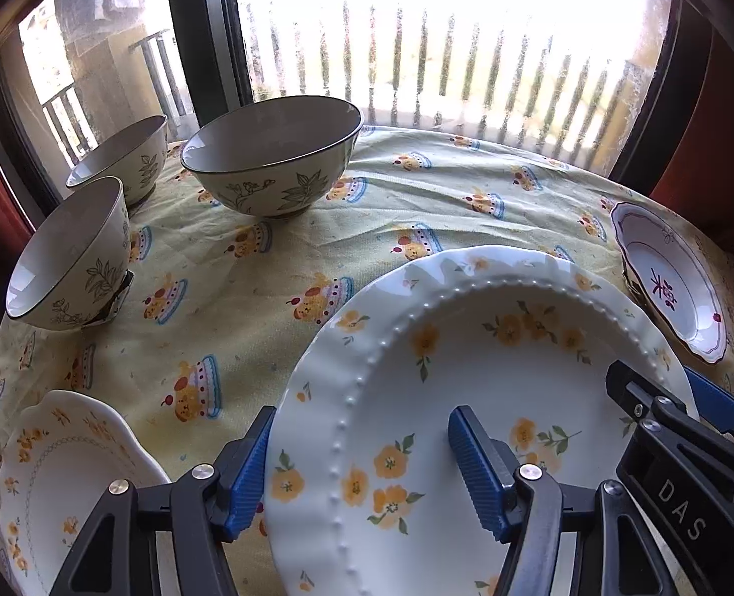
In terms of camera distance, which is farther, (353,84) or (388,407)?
(353,84)

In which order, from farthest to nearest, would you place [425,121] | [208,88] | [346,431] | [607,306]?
[425,121] → [208,88] → [607,306] → [346,431]

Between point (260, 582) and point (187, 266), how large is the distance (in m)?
0.207

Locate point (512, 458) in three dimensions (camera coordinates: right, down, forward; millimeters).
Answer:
(44, 47, 76)

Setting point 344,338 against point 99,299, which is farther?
point 99,299

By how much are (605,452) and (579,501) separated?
0.245 feet

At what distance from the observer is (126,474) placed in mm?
109

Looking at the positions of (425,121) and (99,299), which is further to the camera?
(425,121)

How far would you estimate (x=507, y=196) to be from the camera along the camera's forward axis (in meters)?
0.250

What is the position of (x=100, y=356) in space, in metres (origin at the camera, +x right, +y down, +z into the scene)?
(-0.188, 0.035, 0.155)

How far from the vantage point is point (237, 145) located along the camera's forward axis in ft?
0.690

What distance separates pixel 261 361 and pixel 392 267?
0.097 meters

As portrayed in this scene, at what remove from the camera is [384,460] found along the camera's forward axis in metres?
0.102

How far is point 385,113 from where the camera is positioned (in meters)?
1.720

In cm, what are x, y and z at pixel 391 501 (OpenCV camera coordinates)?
(0.9, 7.3, 9.4)

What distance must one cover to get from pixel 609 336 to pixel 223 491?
17.1 centimetres

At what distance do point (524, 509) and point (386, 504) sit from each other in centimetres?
5.4

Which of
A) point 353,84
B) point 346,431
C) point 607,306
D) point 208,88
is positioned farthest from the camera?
point 353,84

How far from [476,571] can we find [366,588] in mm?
48

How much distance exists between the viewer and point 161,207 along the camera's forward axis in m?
0.238

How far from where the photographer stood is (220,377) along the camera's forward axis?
145 mm

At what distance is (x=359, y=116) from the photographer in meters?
0.185

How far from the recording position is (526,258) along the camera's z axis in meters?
0.138
